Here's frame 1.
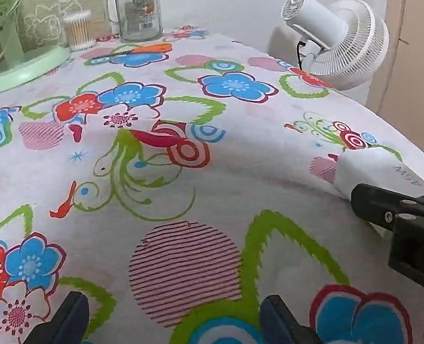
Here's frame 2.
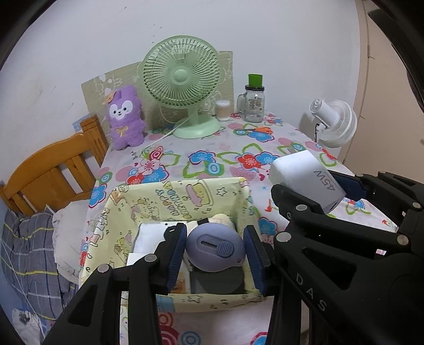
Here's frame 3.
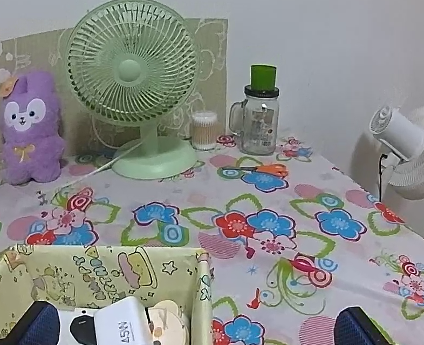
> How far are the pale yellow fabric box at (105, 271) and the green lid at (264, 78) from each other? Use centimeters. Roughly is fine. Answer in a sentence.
The actual distance between the pale yellow fabric box at (105, 271) and the green lid at (264, 78) is close to 49 centimeters.
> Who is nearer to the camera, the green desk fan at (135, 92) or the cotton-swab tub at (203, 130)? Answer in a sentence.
Depth-wise, of the green desk fan at (135, 92) and the cotton-swab tub at (203, 130), the nearer is the green desk fan.
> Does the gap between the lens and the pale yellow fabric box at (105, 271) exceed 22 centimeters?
Yes
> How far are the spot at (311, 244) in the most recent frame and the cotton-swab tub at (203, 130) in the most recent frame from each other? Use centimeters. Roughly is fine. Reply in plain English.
Straight-line distance, the spot at (311, 244) in the most recent frame to the cotton-swab tub at (203, 130) in the most recent frame: 36 centimeters.
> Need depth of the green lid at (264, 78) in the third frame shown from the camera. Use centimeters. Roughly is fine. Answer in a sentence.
The green lid at (264, 78) in the third frame shown sits 64 centimeters from the camera.
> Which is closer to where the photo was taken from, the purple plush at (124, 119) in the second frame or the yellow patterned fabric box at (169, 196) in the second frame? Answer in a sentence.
Out of the purple plush at (124, 119) in the second frame and the yellow patterned fabric box at (169, 196) in the second frame, closest to the camera is the yellow patterned fabric box.
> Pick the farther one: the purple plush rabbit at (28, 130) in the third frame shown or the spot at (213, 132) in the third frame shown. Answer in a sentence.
Checking the purple plush rabbit at (28, 130) in the third frame shown against the spot at (213, 132) in the third frame shown, the farther from the camera turns out to be the spot at (213, 132) in the third frame shown.
